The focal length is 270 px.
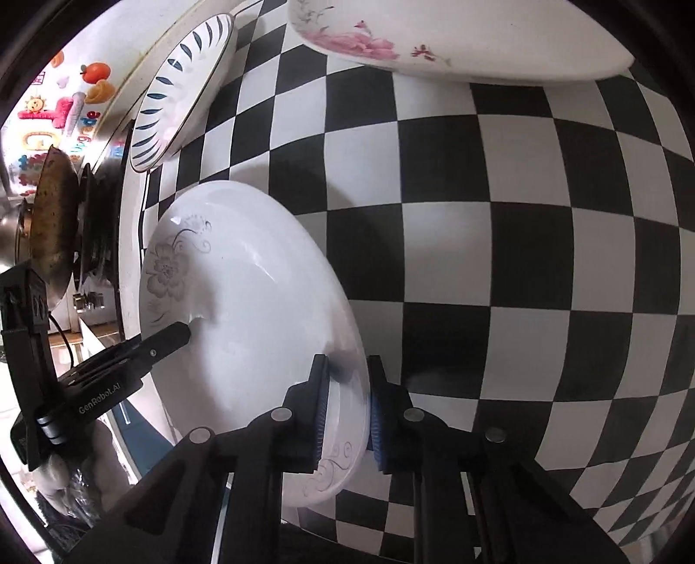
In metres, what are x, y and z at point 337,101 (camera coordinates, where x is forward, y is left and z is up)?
(0.122, 0.005, 0.109)

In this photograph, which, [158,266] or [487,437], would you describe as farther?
[158,266]

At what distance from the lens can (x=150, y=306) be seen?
0.172m

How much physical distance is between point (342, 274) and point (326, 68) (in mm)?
131

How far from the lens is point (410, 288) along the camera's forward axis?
11.8cm

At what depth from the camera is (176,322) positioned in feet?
0.564

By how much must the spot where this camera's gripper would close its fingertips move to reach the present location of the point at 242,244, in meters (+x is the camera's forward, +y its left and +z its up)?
(0.010, 0.059, 0.064)

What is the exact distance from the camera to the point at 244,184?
10.9 centimetres

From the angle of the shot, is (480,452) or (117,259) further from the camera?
(117,259)

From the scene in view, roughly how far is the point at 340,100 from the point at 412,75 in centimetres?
4.3

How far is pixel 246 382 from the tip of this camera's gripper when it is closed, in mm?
75

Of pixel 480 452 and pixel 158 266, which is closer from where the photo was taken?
pixel 480 452

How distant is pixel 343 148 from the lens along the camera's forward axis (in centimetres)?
12.4

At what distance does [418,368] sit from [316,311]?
56 millimetres

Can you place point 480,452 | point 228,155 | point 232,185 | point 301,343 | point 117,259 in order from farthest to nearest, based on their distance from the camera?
point 117,259
point 228,155
point 301,343
point 232,185
point 480,452

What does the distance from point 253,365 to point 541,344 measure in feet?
0.514

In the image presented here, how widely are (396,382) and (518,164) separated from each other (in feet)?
0.390

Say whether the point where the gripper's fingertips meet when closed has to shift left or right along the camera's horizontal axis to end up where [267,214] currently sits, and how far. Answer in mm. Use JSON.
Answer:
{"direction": "left", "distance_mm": 36}

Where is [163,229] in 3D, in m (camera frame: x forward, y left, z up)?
(0.149, 0.126, 0.045)

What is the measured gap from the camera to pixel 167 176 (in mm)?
203

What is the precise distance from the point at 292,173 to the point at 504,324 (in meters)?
0.134

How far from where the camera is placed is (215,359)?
0.171 metres

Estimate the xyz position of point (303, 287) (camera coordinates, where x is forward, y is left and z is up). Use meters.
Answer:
(0.123, 0.020, 0.003)

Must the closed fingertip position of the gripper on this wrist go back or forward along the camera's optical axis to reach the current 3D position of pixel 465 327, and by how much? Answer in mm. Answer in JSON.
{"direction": "back", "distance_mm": 20}

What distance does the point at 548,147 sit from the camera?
8.1 cm

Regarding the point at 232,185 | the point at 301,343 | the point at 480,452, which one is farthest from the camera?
the point at 301,343

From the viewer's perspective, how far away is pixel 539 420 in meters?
0.095
